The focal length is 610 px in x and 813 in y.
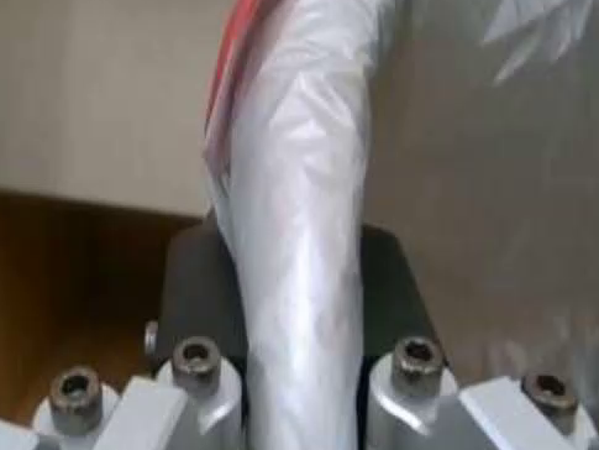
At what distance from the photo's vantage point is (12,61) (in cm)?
38.5

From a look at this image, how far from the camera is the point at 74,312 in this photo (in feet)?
2.22

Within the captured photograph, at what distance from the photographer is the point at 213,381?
0.311 feet

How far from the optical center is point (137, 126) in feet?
1.30

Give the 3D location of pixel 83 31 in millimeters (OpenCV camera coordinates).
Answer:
(-140, -94, 377)

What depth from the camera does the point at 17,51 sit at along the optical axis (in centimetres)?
38.3

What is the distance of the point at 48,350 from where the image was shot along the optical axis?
0.61m

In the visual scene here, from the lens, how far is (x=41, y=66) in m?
0.39

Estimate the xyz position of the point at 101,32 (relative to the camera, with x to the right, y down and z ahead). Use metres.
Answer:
(-0.127, -0.093, 0.376)

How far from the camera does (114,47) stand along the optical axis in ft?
1.24

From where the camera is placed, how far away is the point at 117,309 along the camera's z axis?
0.71 metres
